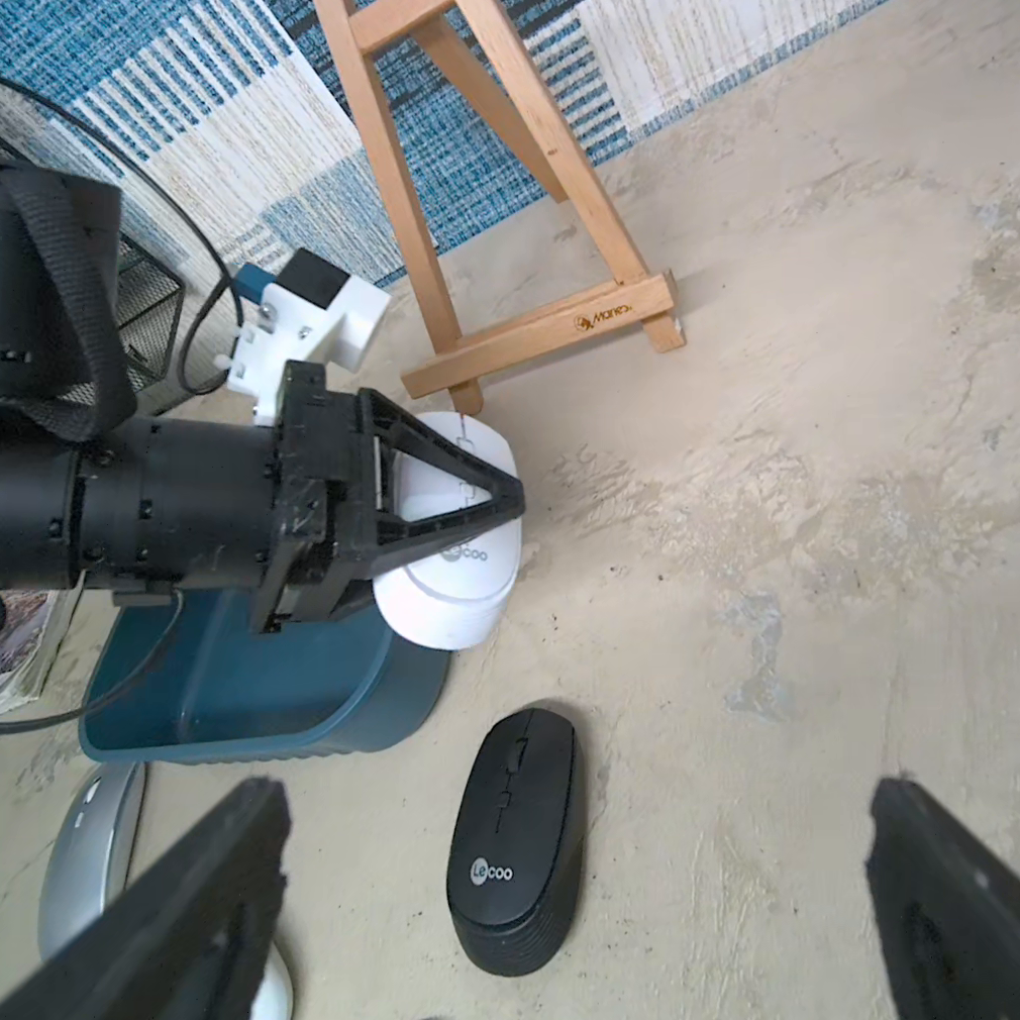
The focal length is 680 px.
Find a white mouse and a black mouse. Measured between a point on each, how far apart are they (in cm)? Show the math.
White mouse: at (459, 562), depth ≈ 29.2 cm
Black mouse: at (515, 832), depth ≈ 29.7 cm
Offset across the image ≈ 11.3 cm
Depth offset = 29.7 − 29.2 = 0.5 cm
Straight-line distance = √(offset across the image² + depth offset²) = √(11.3² + 0.5²) = 11.3 cm
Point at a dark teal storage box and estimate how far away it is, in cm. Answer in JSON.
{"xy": [258, 687], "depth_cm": 45.4}
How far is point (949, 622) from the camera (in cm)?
28.8
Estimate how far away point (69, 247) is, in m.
0.205
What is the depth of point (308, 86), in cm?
57.8
